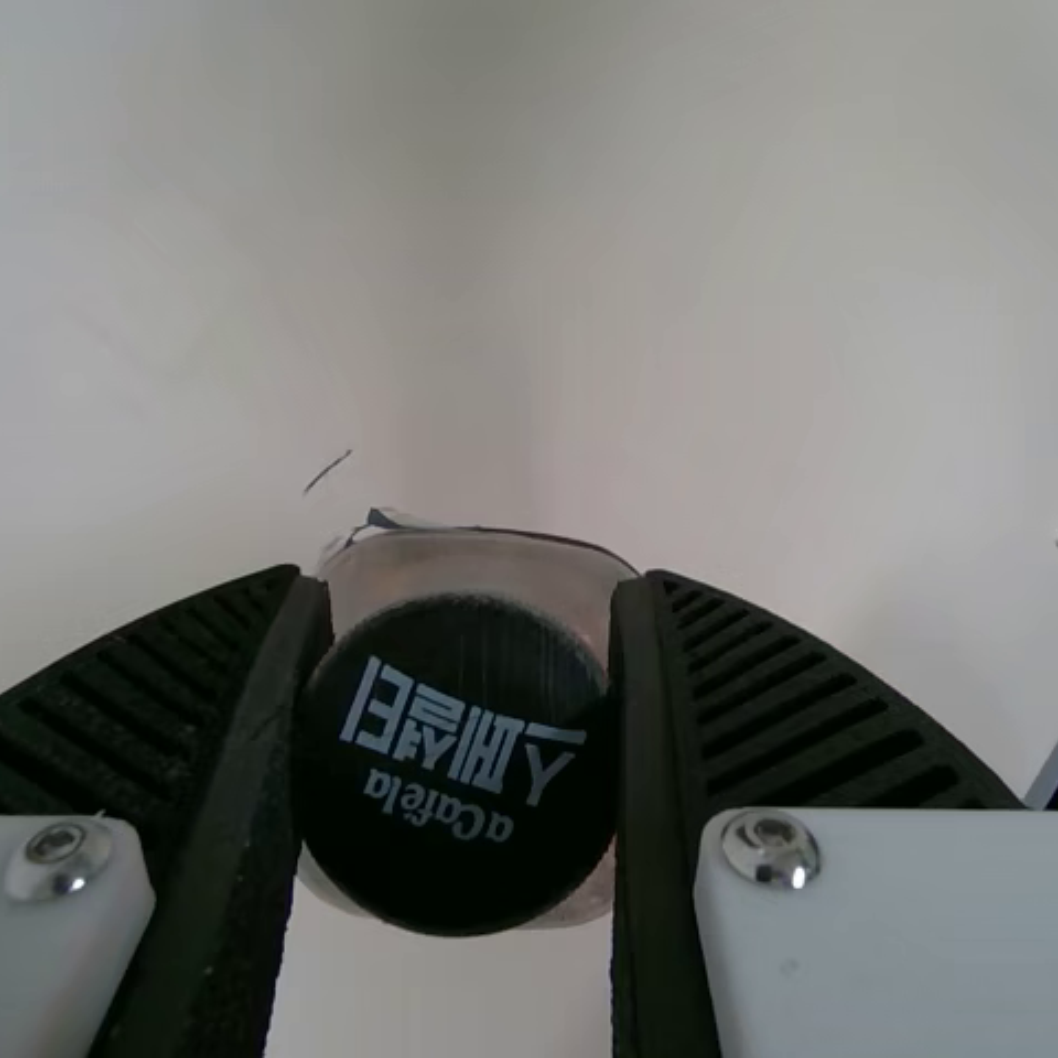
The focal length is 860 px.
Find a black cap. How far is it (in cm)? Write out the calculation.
Position in the image: (455, 726)
Endpoints: (455, 596), (455, 933)
Span in pixels = 933 - 596 = 337 px
True span ≈ 4.0 cm
Distance = focal length * true span / span in pixels = 860 * 4.0 / 337 = 10.2 cm
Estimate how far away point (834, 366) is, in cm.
33.5
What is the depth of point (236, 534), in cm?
31.3
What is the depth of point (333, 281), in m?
0.328
